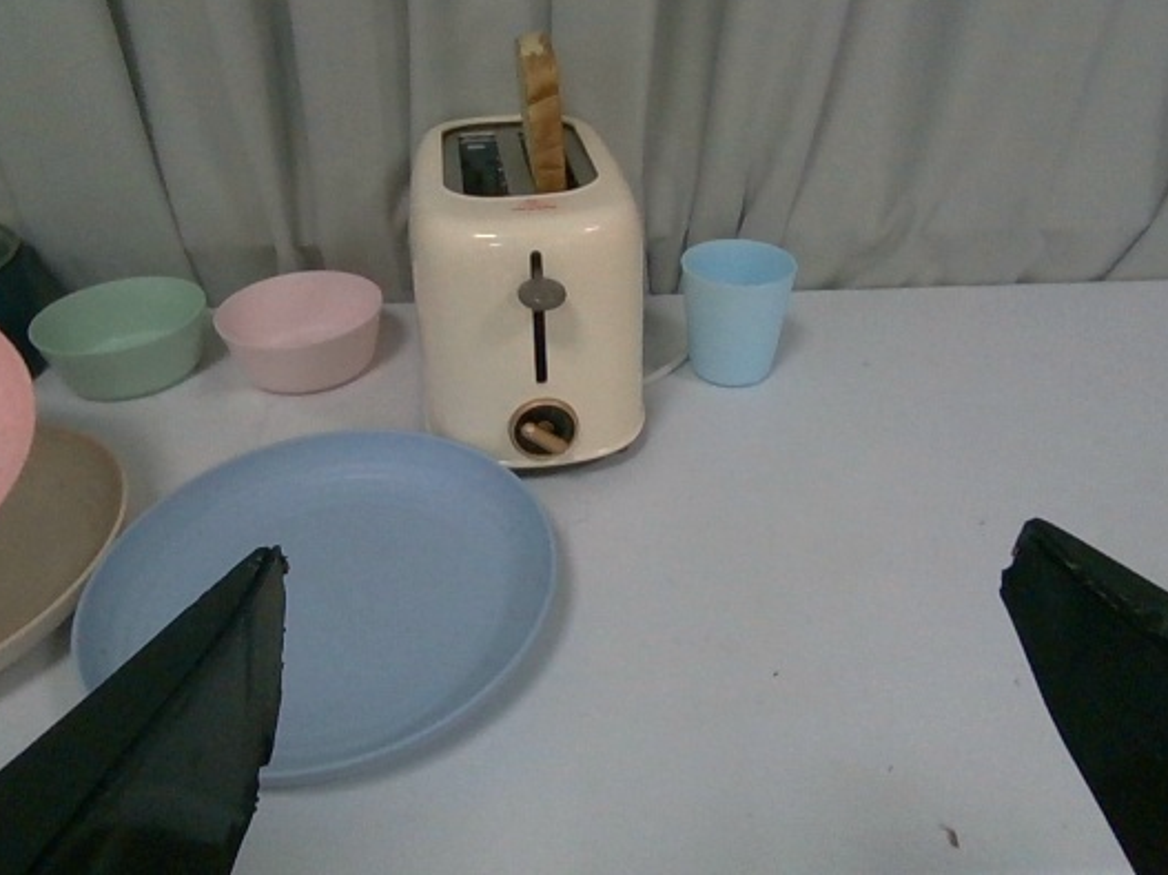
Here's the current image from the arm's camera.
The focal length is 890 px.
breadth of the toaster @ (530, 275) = 0.127 m.
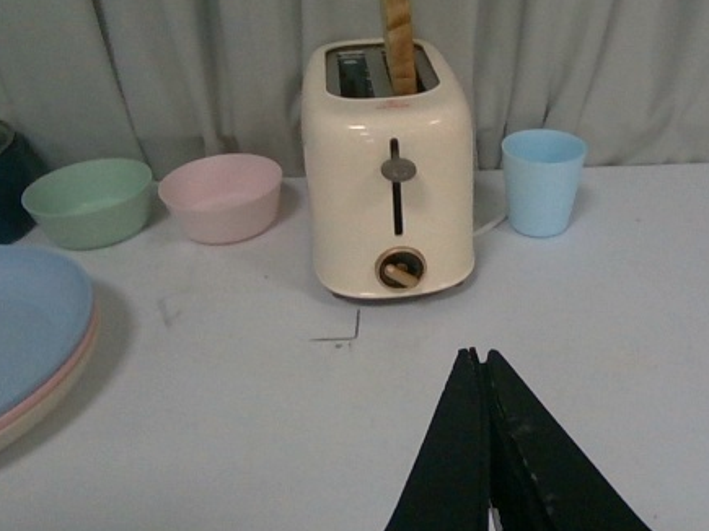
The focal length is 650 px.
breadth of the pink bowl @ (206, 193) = 0.114 m.
